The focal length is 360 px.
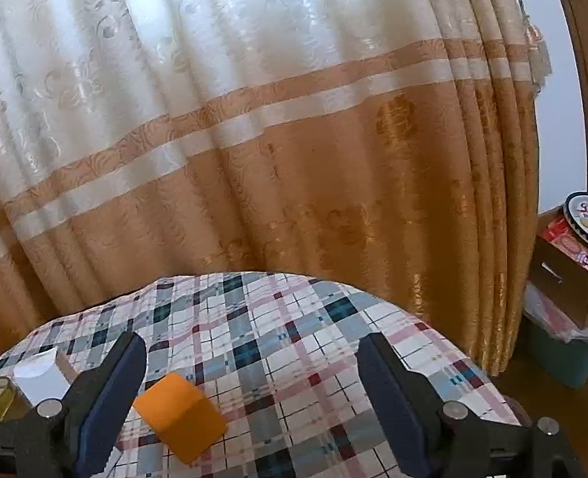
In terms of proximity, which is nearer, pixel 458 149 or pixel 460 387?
pixel 460 387

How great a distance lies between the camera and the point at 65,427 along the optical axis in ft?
0.197

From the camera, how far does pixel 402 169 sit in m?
0.598

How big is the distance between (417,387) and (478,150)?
0.531 m

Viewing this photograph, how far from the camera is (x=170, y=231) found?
1.401 feet

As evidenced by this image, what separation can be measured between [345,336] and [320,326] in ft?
0.084

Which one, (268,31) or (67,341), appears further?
(268,31)

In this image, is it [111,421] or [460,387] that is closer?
[111,421]

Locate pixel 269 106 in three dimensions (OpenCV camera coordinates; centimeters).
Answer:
(-3.3, -19.7, 49.9)

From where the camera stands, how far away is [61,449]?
0.181ft

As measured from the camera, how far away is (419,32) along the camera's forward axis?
43.2cm

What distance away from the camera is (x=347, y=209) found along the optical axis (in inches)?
22.43

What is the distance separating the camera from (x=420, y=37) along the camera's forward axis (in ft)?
1.428

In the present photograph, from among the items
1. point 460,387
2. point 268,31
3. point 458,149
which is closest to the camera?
point 460,387

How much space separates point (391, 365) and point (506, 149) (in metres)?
0.588

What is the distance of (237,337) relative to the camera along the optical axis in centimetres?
28.3

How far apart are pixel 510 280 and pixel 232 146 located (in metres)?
0.590

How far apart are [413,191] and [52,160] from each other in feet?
1.899

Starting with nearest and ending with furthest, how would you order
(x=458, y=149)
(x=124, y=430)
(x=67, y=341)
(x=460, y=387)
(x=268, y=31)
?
(x=460, y=387)
(x=124, y=430)
(x=67, y=341)
(x=268, y=31)
(x=458, y=149)

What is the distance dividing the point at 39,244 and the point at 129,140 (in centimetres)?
21.3

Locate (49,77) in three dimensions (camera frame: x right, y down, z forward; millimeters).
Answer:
(-301, -209, 334)

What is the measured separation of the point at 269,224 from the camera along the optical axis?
0.481 m

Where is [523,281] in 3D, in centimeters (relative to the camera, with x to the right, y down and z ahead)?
(49.3, 8.7, 63.7)
